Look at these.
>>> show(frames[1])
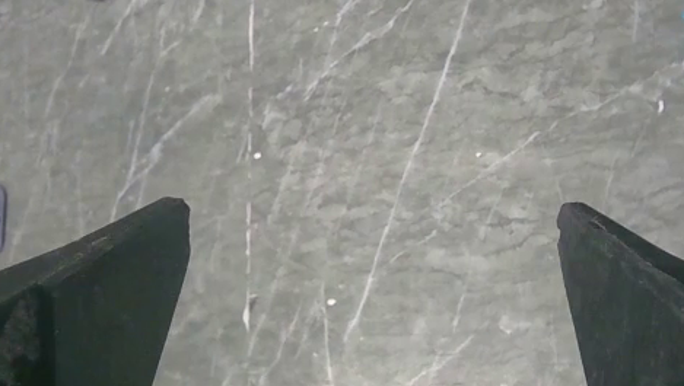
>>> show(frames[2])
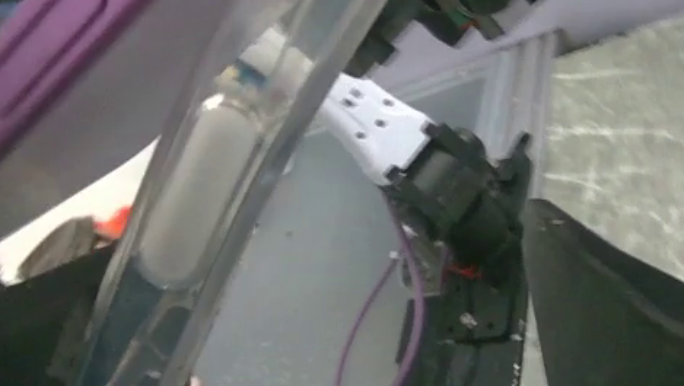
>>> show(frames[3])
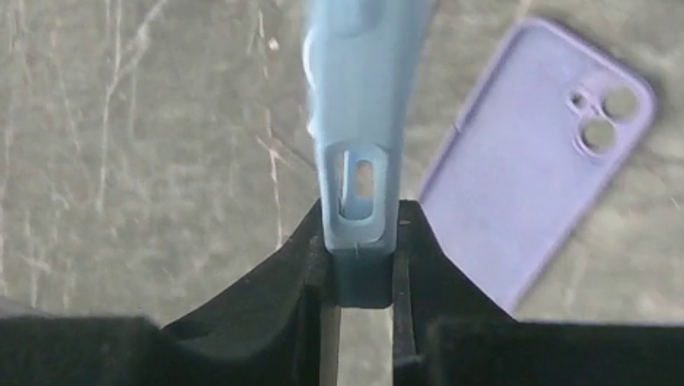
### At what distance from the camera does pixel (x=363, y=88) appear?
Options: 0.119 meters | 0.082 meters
0.082 meters

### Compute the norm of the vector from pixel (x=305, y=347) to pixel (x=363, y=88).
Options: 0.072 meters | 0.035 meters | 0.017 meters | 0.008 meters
0.035 meters

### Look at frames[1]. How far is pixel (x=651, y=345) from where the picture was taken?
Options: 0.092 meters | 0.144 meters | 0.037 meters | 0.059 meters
0.092 meters

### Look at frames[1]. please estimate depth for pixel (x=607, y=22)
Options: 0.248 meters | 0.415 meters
0.415 meters

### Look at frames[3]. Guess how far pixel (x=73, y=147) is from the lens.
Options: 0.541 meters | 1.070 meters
0.541 meters

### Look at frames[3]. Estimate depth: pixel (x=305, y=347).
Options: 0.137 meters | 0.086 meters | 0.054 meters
0.086 meters

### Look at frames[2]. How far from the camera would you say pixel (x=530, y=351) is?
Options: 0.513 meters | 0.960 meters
0.513 meters

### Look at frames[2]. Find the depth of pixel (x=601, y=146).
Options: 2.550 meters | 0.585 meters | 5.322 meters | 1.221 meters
0.585 meters

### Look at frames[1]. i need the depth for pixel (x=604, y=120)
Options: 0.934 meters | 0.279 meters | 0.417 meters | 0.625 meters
0.417 meters

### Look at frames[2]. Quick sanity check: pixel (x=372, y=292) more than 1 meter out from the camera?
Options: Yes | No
No

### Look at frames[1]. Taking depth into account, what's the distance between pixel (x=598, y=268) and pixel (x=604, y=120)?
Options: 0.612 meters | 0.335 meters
0.335 meters

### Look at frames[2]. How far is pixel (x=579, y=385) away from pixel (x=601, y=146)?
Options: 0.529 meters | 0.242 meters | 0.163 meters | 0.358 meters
0.529 meters

